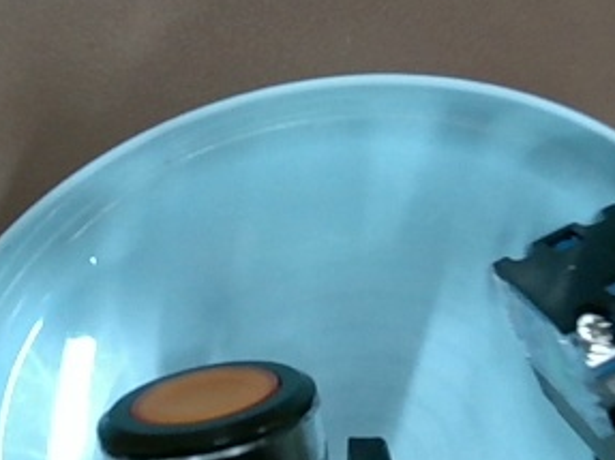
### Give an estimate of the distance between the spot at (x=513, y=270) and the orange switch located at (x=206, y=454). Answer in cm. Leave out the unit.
7.3

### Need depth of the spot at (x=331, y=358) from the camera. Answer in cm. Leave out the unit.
17.6

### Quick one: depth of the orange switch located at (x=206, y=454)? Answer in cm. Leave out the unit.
12.3

